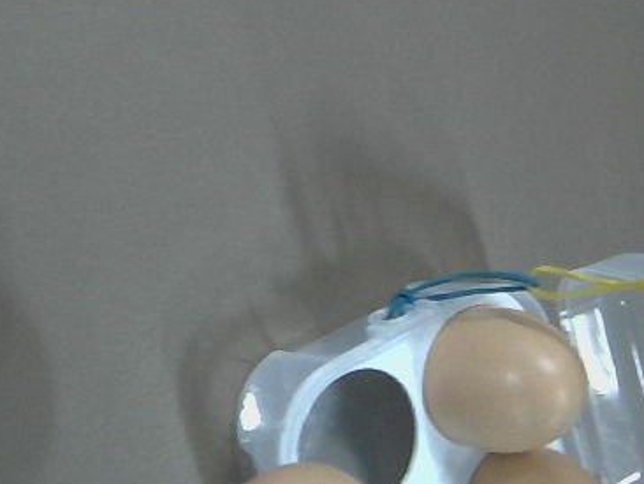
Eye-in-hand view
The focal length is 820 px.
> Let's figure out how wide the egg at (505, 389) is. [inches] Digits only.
1.8
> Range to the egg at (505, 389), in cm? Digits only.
23.2
